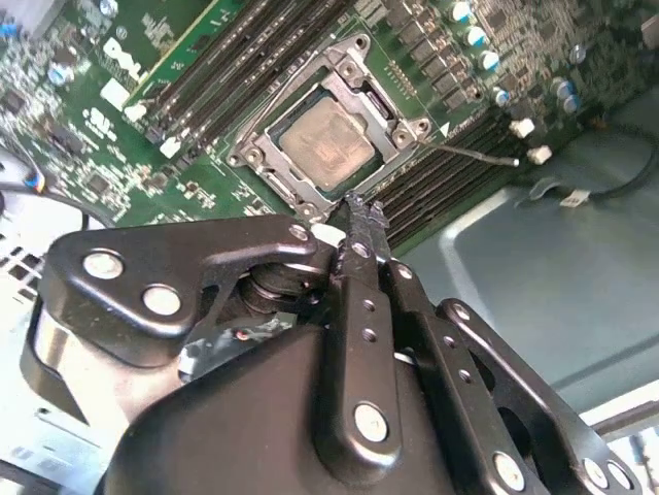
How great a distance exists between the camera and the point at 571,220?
20.2 centimetres

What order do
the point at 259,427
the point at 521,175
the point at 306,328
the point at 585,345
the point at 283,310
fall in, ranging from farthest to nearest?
the point at 521,175 → the point at 585,345 → the point at 283,310 → the point at 306,328 → the point at 259,427

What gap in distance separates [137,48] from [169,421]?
210mm

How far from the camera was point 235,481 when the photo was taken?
5.3 centimetres

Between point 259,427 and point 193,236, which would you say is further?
point 193,236

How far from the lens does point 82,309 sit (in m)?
0.06

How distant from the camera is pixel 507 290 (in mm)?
202

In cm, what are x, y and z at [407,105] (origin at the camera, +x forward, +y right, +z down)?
(22.2, 4.3, -7.6)

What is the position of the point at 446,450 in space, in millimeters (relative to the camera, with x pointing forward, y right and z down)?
(71, 21, 36)

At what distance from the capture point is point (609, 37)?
20.5cm

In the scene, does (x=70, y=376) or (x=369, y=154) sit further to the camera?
(x=369, y=154)

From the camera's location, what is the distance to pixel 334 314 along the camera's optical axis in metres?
0.09

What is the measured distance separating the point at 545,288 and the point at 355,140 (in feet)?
0.40

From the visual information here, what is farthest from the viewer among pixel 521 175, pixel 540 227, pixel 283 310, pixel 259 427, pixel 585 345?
pixel 521 175

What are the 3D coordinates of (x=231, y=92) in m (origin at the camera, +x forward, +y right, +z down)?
(0.216, -0.051, -0.081)

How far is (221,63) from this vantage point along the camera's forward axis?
20.7 centimetres

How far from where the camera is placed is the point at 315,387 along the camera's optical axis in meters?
0.07

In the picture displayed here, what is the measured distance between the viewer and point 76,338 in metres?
0.07

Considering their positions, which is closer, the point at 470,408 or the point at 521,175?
the point at 470,408

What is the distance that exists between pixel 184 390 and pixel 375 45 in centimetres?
19.6

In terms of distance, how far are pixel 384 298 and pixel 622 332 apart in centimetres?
11.1

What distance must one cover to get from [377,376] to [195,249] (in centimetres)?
4.5

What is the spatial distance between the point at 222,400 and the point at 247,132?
0.18 meters
